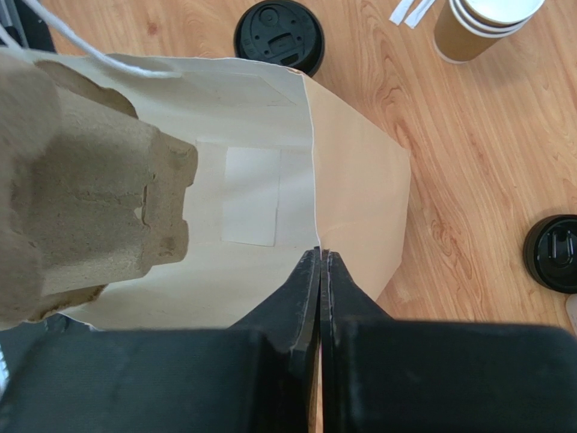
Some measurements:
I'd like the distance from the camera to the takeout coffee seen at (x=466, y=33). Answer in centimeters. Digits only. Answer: 38.5
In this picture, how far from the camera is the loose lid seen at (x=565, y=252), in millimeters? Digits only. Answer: 420
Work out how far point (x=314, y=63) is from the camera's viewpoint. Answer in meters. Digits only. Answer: 0.374
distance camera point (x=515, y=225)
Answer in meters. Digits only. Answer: 0.450
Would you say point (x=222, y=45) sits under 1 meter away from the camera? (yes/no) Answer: yes
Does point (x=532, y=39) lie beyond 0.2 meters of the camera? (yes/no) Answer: yes
